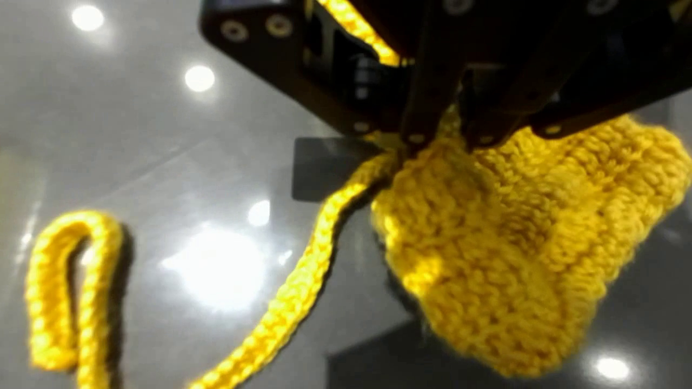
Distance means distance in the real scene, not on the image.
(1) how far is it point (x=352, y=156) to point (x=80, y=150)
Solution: about 11.4 centimeters
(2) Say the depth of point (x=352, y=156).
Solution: about 16.5 centimeters
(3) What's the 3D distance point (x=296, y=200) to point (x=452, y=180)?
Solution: about 6.6 centimeters
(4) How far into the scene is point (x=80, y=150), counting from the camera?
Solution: about 16.6 centimeters
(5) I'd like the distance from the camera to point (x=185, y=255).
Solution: about 15.5 centimeters
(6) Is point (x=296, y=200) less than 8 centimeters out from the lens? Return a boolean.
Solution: false
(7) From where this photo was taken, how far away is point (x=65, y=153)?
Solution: about 16.6 centimeters
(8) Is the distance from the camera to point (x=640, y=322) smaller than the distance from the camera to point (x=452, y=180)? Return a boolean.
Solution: false
